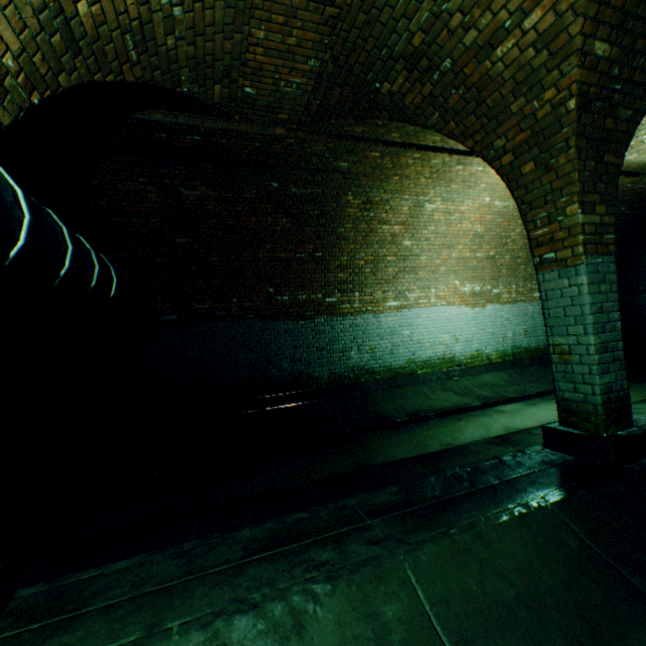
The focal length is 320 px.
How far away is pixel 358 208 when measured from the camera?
22.4ft

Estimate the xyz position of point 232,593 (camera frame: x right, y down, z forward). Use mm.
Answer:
(-499, 1491, 1784)

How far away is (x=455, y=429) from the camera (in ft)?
18.7

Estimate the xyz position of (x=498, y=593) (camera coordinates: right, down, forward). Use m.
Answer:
(0.99, 1.52, 1.82)

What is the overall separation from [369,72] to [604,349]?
12.2 feet

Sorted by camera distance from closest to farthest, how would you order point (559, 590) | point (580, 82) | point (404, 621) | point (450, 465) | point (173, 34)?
point (404, 621) → point (559, 590) → point (580, 82) → point (173, 34) → point (450, 465)

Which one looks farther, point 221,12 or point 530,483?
point 221,12

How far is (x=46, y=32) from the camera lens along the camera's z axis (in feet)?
6.82

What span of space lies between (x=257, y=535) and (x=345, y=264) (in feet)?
19.7

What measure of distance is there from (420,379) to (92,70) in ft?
25.3

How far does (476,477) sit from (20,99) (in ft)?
14.6

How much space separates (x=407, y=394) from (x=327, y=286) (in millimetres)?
3115

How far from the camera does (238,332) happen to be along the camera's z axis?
677 cm

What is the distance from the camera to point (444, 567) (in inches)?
75.3

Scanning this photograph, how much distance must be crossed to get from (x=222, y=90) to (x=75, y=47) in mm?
1726

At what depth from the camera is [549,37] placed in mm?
2588

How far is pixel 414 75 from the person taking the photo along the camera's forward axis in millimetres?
3424

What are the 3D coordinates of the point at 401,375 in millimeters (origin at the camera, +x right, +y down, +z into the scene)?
(1929, 1307, 7965)

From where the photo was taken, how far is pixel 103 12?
2.31 m

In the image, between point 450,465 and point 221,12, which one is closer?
point 221,12

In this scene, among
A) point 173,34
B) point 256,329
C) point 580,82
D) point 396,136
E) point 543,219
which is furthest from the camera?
point 256,329

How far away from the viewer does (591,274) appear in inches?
117

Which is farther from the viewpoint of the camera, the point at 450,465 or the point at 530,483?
the point at 450,465
